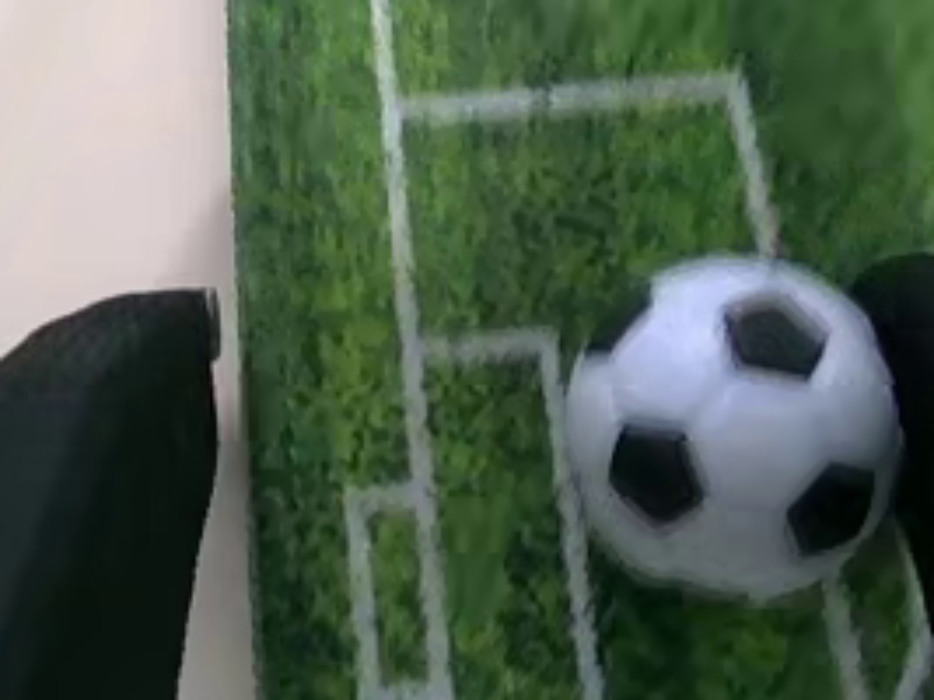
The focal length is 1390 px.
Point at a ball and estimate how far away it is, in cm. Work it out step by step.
Location: (732, 425)
Opposite edges: (734, 260), (734, 596)
Size in the image = 596 - 260 = 336 px
Physical size ≈ 2.2 cm
Depth = focal length · physical size / size in the image = 1390 · 2.2 / 336 = 9.1 cm
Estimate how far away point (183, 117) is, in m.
0.118
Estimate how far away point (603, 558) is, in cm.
10.0
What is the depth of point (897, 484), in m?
0.095
